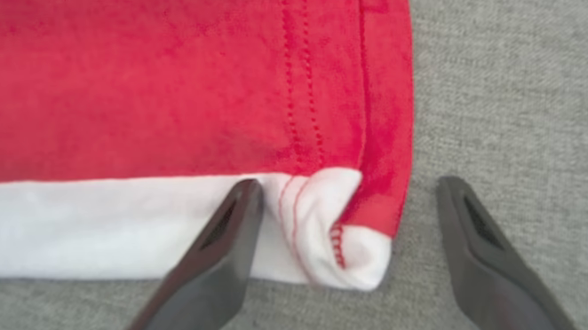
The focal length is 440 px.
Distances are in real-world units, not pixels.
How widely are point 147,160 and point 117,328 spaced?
0.123 feet

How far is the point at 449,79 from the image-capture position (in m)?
0.101

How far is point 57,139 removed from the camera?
0.336 ft

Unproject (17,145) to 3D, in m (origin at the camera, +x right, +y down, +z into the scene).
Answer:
(-0.062, -0.004, 0.103)

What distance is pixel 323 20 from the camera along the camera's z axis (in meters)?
0.103

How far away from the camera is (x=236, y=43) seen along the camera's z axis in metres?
0.105

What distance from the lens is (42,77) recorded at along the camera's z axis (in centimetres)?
10.4

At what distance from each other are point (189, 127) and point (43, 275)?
47mm

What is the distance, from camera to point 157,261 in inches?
3.91

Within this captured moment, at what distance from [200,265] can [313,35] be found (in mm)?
58

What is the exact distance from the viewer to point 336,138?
0.324ft

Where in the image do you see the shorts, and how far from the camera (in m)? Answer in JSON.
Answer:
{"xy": [74, 32], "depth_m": 0.105}

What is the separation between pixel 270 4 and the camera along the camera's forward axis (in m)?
0.104

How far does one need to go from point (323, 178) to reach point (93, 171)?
0.052 metres

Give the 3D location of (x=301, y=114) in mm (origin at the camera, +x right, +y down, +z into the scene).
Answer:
(2, -12, 101)
